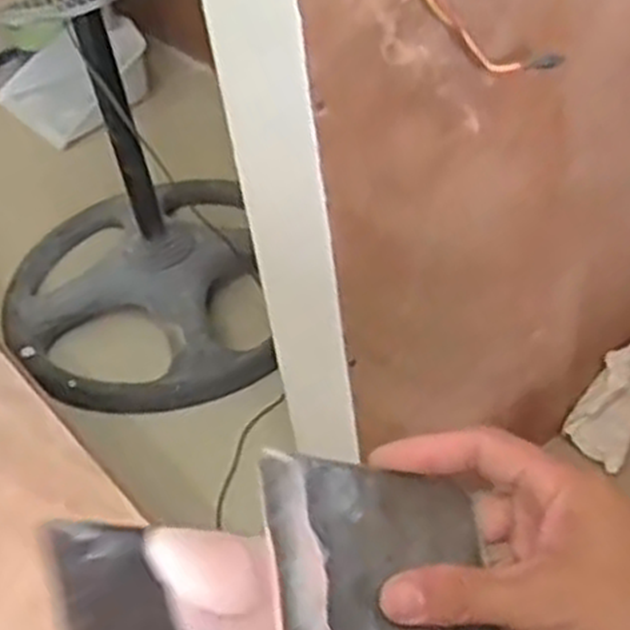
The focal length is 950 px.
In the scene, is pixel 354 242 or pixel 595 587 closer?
pixel 595 587

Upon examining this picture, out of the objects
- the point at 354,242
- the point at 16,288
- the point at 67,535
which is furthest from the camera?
the point at 16,288

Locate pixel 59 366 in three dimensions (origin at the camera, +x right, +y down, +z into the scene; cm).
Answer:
(-36.2, 7.4, 136.0)

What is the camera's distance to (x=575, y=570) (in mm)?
345

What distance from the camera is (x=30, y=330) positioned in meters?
1.397

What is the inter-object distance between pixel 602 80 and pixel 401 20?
0.300 m

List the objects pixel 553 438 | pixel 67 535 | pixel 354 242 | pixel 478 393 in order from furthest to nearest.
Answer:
pixel 553 438
pixel 478 393
pixel 354 242
pixel 67 535

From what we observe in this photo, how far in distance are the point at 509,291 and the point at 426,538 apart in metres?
0.585

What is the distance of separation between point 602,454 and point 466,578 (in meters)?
0.848

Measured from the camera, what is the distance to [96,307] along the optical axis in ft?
4.777

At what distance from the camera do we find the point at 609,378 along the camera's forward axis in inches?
45.30

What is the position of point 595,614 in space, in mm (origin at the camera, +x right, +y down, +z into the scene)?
(104, 111, 338)

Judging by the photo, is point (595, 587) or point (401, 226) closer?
point (595, 587)

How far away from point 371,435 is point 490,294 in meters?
0.185

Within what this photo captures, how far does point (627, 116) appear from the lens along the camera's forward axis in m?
0.930

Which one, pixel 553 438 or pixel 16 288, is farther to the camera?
pixel 16 288

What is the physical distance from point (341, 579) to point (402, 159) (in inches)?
17.08

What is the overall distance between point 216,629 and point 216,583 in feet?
0.051

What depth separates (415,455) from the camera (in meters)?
0.396

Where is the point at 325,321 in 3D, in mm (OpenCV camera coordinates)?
(9, 5, 786)

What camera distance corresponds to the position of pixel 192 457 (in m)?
1.199

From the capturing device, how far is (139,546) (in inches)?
12.31

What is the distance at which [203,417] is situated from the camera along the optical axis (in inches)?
48.98
